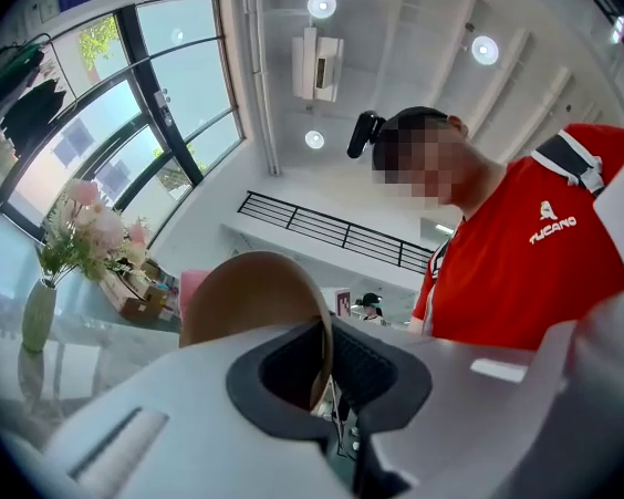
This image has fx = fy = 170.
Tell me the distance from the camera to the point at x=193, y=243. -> About 329 cm
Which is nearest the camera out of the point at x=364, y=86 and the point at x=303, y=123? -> The point at x=364, y=86
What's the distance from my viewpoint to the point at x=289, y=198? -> About 456 cm
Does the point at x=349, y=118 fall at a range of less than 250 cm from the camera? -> No
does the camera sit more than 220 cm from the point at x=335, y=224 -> Yes
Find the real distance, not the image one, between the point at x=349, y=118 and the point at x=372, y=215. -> About 280 cm
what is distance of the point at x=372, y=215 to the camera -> About 446 cm
